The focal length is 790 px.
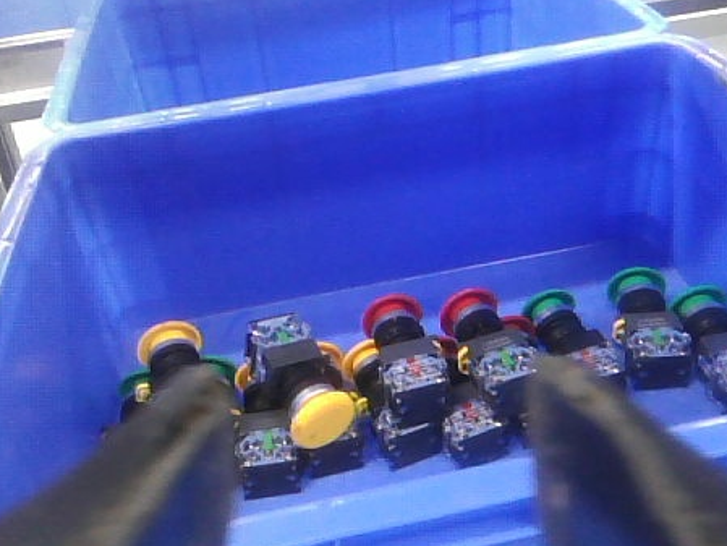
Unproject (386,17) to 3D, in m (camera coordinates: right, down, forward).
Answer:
(0.023, -0.261, 0.799)

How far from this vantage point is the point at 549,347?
0.501 m

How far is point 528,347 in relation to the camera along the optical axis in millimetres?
451

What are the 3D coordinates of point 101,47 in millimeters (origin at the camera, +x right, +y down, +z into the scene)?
(-222, -190, 670)

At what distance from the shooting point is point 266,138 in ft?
1.666

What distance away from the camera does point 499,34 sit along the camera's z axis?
2.698 ft

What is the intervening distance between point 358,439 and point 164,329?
5.28 inches

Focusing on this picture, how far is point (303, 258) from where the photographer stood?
1.864ft

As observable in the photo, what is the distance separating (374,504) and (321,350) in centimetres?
24.8

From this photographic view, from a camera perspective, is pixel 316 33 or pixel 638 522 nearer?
pixel 638 522

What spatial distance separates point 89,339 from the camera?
0.490m

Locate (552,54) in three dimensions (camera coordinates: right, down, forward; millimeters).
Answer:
(125, -144, 516)

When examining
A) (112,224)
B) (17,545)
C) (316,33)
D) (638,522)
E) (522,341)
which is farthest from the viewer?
(316,33)

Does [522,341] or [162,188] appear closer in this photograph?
[522,341]

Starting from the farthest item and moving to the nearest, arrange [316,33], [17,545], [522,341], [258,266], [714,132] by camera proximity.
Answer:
1. [316,33]
2. [258,266]
3. [714,132]
4. [522,341]
5. [17,545]

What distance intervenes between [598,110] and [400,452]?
0.872 feet

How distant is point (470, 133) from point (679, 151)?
0.464ft

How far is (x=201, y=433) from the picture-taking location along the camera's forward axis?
0.312 feet

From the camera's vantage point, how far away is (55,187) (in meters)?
0.477

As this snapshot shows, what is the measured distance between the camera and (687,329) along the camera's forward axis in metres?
0.491

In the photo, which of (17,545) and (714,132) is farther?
(714,132)

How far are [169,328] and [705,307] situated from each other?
32.8 cm

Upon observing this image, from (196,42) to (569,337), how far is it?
498 mm
